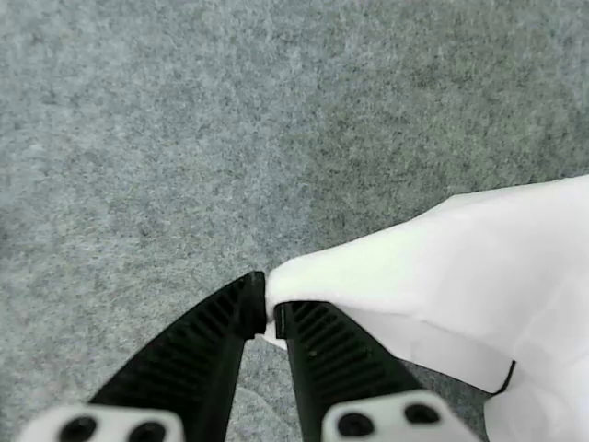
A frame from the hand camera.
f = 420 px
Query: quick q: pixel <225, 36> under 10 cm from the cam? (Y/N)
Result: N
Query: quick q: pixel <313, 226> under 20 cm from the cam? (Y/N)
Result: Y
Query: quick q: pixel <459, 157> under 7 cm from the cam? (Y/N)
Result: N
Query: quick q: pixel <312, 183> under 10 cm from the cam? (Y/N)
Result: N
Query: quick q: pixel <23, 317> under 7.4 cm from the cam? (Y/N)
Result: N
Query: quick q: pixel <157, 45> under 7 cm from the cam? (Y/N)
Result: N
